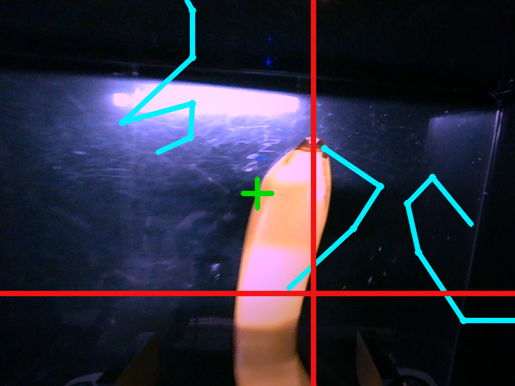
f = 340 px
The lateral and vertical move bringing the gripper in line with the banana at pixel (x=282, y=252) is 1.1 cm to the right and 4.4 cm up.
